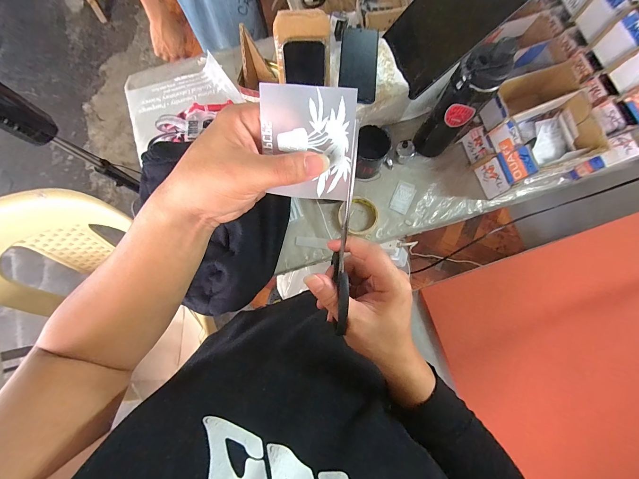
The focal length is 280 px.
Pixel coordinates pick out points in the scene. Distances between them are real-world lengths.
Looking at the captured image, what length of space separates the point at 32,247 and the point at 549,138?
1.236 meters

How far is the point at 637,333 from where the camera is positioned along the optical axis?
0.492 m

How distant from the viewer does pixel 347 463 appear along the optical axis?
0.205 m

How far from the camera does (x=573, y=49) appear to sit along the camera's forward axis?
59.0 centimetres

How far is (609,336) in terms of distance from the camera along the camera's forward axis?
1.627 feet

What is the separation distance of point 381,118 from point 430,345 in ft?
1.671

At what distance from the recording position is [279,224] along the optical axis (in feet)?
2.041

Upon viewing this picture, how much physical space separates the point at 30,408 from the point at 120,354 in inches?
2.69

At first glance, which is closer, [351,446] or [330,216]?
[351,446]

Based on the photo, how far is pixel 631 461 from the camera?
46.0cm

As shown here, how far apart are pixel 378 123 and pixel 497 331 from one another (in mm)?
516

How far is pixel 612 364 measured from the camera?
48.7 cm

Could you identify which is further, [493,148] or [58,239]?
[58,239]

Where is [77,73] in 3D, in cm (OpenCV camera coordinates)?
(-155.0, -106.5, 180.4)

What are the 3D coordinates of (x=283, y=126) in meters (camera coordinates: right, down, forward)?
(-0.026, -0.083, 0.206)

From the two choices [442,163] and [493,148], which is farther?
[442,163]

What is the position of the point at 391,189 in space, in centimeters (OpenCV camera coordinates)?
(17.5, -12.3, 68.6)

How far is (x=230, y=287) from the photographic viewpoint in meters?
0.515

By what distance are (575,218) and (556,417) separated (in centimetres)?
82.6

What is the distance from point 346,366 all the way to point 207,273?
0.312 meters

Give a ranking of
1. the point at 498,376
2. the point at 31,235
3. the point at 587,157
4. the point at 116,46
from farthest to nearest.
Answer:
1. the point at 116,46
2. the point at 31,235
3. the point at 587,157
4. the point at 498,376

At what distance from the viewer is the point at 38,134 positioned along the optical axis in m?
0.692

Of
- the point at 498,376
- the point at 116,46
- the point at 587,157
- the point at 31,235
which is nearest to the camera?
the point at 498,376
